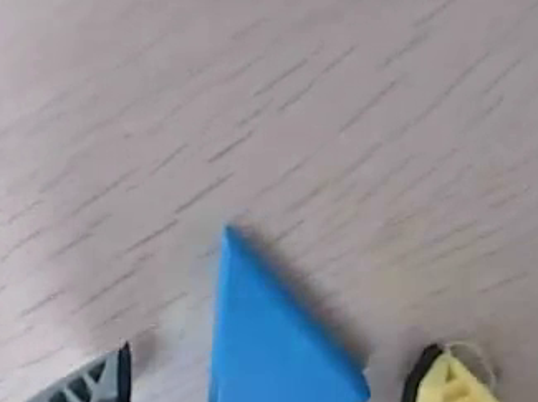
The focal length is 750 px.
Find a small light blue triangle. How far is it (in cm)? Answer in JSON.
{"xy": [260, 346], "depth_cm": 11.1}
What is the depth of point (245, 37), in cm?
9.7
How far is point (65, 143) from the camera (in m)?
0.103
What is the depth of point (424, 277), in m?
0.106
